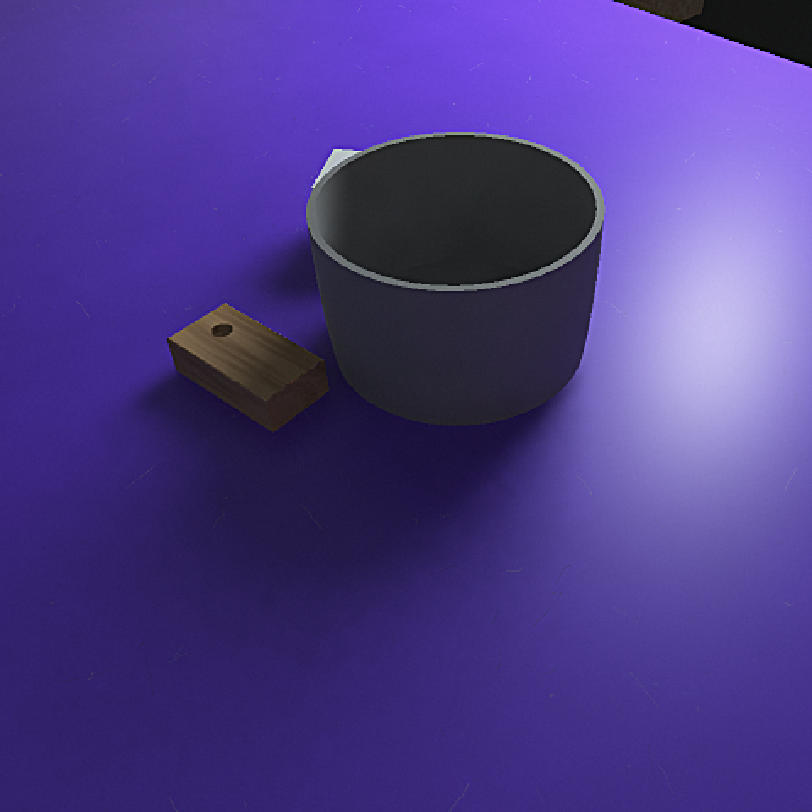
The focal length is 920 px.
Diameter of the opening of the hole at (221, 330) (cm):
0.9
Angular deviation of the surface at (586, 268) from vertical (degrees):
1
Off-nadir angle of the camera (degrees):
47
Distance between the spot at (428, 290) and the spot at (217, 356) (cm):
10.5
